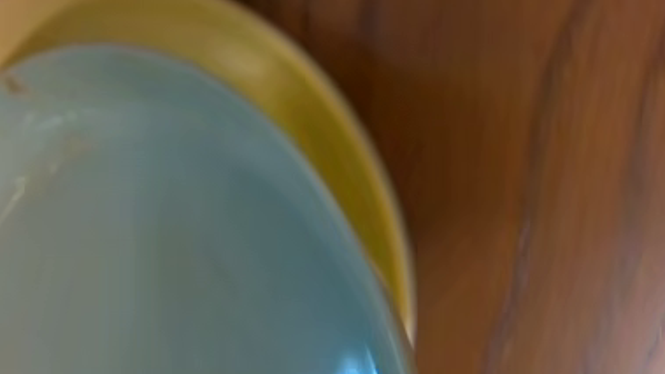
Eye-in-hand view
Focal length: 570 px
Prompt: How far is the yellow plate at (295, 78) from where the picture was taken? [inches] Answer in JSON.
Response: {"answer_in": 6.6}

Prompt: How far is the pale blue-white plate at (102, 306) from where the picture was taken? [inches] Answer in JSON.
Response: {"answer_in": 5.9}

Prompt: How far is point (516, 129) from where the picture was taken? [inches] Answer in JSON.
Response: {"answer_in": 6.1}

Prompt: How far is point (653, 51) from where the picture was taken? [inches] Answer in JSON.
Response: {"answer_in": 5.6}

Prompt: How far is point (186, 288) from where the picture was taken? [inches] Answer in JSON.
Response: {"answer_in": 5.5}

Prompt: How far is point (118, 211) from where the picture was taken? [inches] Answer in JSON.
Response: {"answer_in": 5.9}

